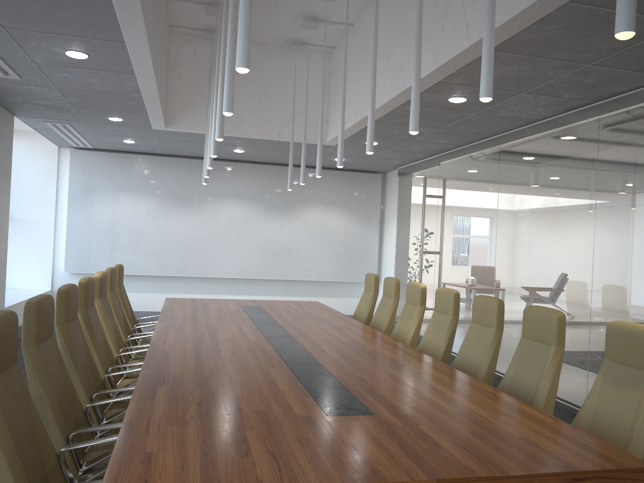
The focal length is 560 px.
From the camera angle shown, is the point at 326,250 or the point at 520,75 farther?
the point at 326,250

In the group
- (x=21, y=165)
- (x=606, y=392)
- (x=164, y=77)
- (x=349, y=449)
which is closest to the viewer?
(x=349, y=449)

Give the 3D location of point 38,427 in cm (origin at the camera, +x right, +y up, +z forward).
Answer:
(-143, -93, 281)

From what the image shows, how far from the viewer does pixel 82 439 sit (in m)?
3.56

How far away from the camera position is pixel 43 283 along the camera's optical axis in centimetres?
1123

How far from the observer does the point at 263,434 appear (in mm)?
2601

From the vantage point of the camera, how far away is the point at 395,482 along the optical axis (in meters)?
2.16

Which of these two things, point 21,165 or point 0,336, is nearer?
point 0,336

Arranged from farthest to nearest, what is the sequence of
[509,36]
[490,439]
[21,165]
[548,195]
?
1. [21,165]
2. [548,195]
3. [509,36]
4. [490,439]

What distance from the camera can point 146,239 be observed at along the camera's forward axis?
1153cm

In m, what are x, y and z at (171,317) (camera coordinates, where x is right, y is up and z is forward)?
(-1.67, -0.85, 6.20)

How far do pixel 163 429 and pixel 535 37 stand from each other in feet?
12.8

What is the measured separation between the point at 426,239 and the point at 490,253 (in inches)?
89.4

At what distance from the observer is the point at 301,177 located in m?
7.89

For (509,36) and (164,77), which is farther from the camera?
(164,77)

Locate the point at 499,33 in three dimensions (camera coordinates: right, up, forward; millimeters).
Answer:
(1367, 1610, 4307)

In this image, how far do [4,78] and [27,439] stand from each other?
5.16 metres

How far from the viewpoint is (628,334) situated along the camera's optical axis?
3407 millimetres

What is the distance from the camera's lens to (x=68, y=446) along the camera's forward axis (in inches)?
114

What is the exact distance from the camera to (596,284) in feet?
19.9

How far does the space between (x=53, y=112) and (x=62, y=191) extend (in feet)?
12.0

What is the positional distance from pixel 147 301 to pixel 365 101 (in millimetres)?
6880

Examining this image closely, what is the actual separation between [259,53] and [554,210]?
5.20 meters
